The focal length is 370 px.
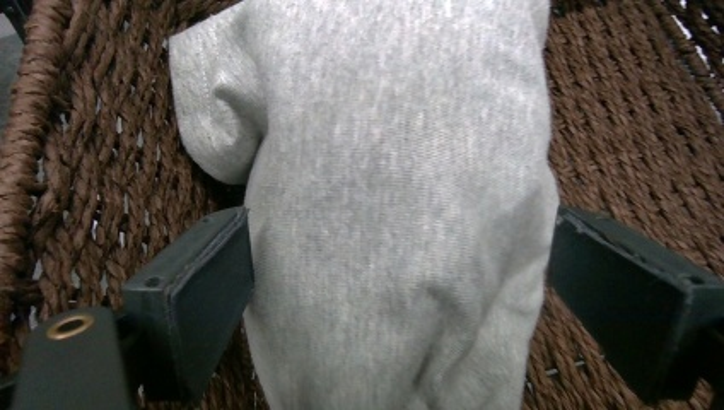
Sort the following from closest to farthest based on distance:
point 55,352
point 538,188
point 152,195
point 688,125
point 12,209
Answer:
point 55,352
point 12,209
point 538,188
point 152,195
point 688,125

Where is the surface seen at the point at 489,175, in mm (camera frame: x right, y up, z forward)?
(33, 8, 97)

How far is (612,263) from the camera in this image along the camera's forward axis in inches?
2.84

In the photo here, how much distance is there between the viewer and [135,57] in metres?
0.128

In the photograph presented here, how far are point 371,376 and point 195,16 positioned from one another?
0.169 metres

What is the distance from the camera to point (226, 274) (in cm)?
7.7

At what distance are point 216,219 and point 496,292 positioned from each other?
0.252 ft

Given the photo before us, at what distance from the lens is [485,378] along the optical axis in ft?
0.347

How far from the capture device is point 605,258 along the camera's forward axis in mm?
74

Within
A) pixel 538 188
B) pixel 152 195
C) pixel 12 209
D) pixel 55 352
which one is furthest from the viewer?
pixel 152 195

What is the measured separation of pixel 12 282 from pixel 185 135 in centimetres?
8.5

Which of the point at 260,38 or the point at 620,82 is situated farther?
the point at 620,82

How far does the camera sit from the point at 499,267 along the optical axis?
10.1 centimetres

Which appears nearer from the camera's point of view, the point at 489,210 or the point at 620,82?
the point at 489,210

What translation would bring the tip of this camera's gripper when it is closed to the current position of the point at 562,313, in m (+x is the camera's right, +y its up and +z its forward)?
(0.076, -0.039, 0.044)

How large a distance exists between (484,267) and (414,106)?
4.4 centimetres

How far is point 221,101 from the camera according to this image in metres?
0.141

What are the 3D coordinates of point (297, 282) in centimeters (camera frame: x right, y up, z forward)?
(-1.6, -2.0, 9.4)

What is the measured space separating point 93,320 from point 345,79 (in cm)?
7.4

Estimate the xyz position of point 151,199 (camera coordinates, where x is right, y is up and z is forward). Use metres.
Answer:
(-0.071, 0.002, 0.123)

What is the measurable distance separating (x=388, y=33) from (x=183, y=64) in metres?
0.091

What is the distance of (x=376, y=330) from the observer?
0.293ft

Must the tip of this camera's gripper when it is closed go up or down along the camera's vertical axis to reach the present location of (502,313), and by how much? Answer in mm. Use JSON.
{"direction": "down", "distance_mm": 25}

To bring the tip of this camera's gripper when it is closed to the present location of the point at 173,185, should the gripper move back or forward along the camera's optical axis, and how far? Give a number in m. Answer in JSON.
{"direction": "forward", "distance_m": 0.025}

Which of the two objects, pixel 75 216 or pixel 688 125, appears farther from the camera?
pixel 688 125

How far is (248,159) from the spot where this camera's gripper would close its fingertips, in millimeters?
70

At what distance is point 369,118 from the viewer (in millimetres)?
92
